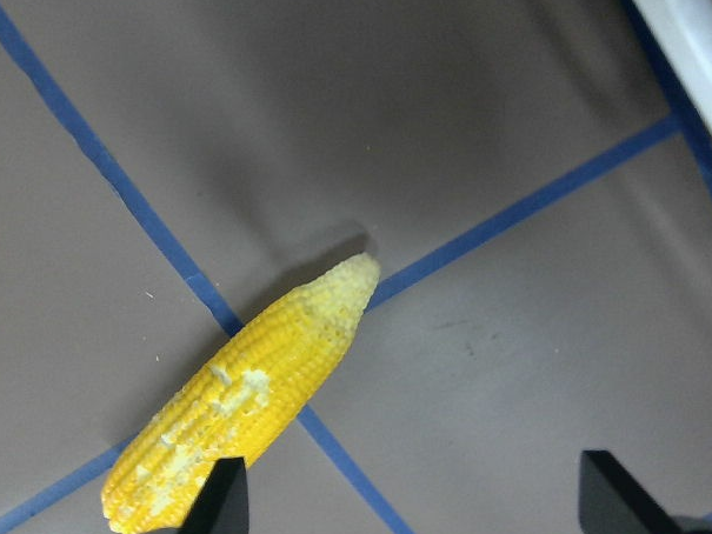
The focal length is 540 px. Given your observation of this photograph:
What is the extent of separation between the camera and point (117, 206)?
0.259 m

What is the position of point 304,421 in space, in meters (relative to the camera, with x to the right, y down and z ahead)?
(-0.028, 0.085, 0.299)

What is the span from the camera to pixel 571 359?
28.9cm

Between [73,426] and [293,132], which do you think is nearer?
[293,132]

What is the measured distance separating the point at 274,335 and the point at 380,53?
132 mm

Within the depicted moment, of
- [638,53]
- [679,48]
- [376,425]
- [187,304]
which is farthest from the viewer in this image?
[376,425]

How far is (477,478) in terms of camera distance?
314 mm

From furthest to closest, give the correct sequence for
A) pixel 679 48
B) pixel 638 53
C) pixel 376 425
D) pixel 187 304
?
1. pixel 376 425
2. pixel 187 304
3. pixel 638 53
4. pixel 679 48

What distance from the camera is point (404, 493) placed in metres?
0.316

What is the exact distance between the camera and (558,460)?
310 millimetres

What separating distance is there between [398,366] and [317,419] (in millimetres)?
54

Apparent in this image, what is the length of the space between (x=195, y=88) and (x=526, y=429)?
9.71 inches

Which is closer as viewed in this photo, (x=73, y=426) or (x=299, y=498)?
(x=73, y=426)

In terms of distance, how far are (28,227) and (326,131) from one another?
5.86 inches

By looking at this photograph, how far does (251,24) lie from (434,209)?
0.382ft

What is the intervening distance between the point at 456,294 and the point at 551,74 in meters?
0.113

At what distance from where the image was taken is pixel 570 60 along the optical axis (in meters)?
0.241

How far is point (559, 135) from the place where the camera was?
0.251 m

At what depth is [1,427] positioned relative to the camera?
0.966ft

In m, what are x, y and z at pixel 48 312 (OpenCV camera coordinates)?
(-0.153, 0.023, 0.275)

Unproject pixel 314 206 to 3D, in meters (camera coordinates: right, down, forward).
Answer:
(-0.020, -0.029, 0.261)

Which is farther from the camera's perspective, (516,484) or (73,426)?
(516,484)

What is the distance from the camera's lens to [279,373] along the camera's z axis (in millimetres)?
238
